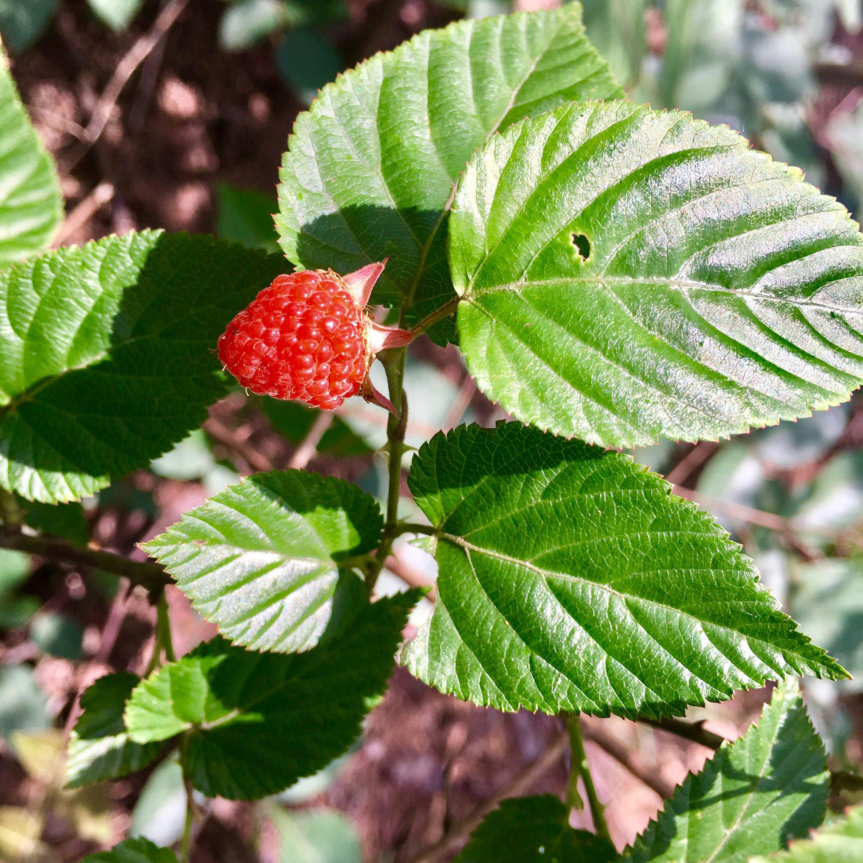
Operator: Along the viewing direction, how far away is the green serrated leaf seen at (588, 585)? Round it.
Robot: approx. 0.12m
Operator: Depth comparison between the leaf midrib seen at (605, 588) and the surface at (6, 196): which is farther?
Robot: the surface at (6, 196)
Operator: How far off is the leaf midrib seen at (605, 588) from the red raspberry fruit seen at (308, 337)? Round it.
Robot: approx. 0.04m
Operator: If I'm looking through this camera, how far away is the surface at (333, 384)? Round it.
Robot: approx. 0.12m
Operator: Quick one: depth of the red raspberry fruit? Round it.
Robot: approx. 0.11m
Operator: i need the depth for the green plant stem seen at (395, 456)
Round it.
Robot: approx. 0.13m
Operator: What depth does the camera see the surface at (684, 353) at? Round it.
Robot: approx. 0.12m
Operator: i need the depth for the surface at (634, 328)
Round it.
Robot: approx. 0.12m
